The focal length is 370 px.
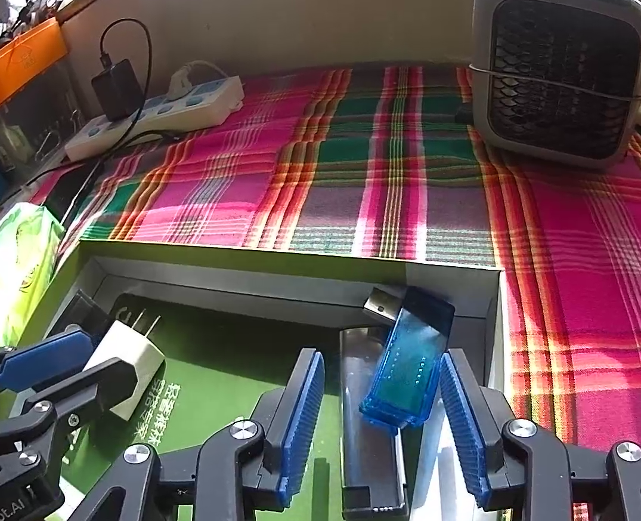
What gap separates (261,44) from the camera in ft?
1.301

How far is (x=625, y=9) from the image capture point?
0.114m

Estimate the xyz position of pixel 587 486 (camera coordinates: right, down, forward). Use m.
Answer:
(0.057, 0.051, 0.054)

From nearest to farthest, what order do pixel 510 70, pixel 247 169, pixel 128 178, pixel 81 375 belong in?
pixel 81 375, pixel 510 70, pixel 247 169, pixel 128 178

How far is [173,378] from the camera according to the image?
0.163 m

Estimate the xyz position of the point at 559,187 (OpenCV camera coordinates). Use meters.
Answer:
(0.152, -0.049, 0.197)

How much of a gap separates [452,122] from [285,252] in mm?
197

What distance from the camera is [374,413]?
11.3cm

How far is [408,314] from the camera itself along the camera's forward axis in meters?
0.135

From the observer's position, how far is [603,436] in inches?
3.98

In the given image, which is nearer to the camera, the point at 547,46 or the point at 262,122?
the point at 547,46

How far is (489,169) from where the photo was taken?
21.6 cm

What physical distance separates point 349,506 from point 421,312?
0.078 metres

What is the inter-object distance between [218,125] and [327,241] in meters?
0.215

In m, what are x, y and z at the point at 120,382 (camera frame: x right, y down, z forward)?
(-0.086, 0.050, 0.133)

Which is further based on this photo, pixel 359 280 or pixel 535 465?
pixel 359 280

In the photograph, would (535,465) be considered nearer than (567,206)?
Yes

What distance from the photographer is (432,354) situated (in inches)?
4.89

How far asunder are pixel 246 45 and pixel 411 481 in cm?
47.1

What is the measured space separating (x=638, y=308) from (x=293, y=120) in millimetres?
297

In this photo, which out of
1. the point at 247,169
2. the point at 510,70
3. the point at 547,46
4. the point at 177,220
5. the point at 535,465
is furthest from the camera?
the point at 247,169

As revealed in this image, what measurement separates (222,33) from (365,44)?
0.185 meters

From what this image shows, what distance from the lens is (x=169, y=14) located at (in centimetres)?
38.3
